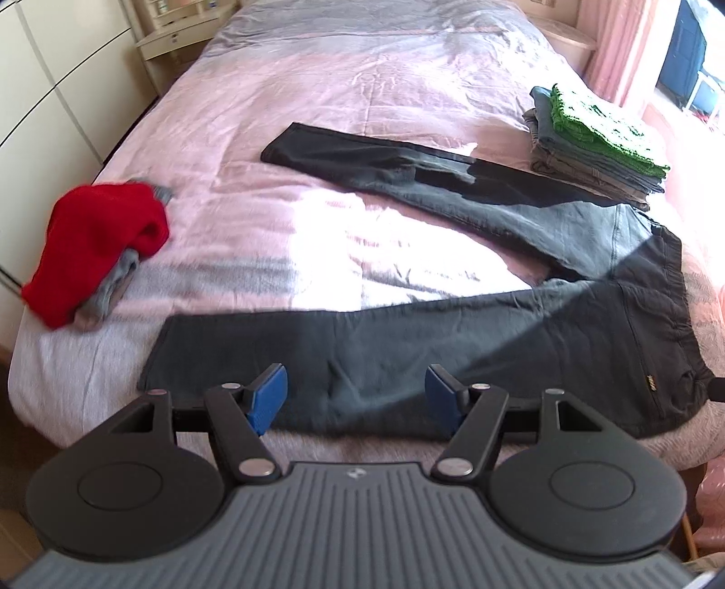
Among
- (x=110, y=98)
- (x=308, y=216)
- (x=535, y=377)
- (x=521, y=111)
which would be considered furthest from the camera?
(x=110, y=98)

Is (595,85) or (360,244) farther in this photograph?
(595,85)

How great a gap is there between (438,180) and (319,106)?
0.383m

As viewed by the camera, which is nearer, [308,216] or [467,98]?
[308,216]

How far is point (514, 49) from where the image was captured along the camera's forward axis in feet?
2.950

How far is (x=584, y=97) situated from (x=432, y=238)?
1.726 feet

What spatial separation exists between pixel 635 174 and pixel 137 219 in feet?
3.119

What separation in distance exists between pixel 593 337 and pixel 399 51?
3.362 ft

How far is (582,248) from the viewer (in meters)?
0.455

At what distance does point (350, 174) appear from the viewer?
23.41 inches

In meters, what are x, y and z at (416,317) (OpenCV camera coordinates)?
(0.075, 0.035, 0.421)

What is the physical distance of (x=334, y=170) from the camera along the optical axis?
0.603m

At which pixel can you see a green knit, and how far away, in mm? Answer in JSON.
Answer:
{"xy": [597, 135], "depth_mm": 473}

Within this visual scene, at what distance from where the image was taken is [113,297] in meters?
0.482

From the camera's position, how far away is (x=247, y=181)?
61.5 centimetres

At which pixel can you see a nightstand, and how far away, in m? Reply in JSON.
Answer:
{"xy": [167, 41], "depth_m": 1.354}

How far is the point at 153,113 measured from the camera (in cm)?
86.0

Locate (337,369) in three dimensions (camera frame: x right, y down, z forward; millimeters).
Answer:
(-22, 92, 382)

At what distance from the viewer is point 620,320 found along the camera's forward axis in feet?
1.231
